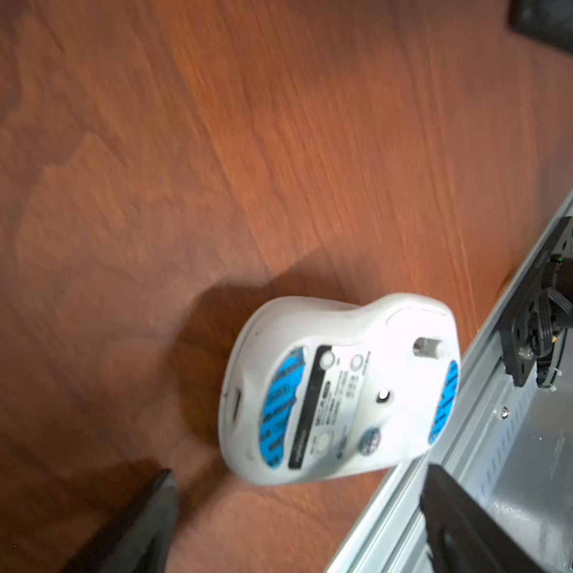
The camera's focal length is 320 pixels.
In the wrist camera view, aligning the jaws with the white mouse seen at [338, 387] takes a move of 1.0 cm to the right and 2.2 cm up.
In the gripper's forward direction, the gap from the tips to the white mouse seen at [338, 387] measures 1.1 cm.
